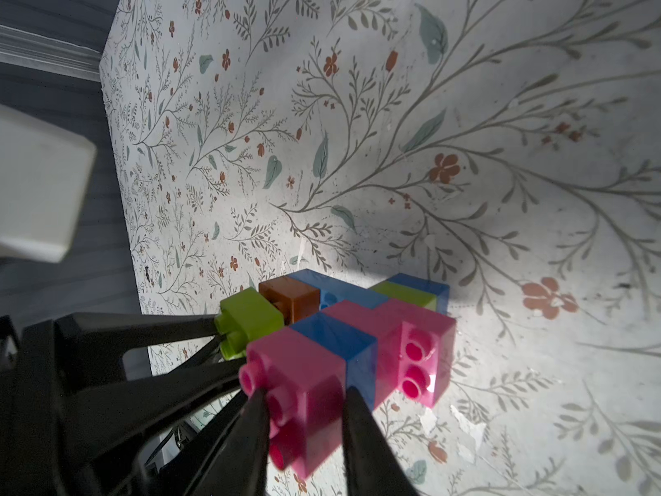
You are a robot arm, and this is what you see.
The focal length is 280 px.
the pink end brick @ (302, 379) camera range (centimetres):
8.4
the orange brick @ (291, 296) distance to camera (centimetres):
14.7
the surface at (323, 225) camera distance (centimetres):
21.9
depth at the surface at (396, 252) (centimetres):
18.3
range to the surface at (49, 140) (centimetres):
5.6
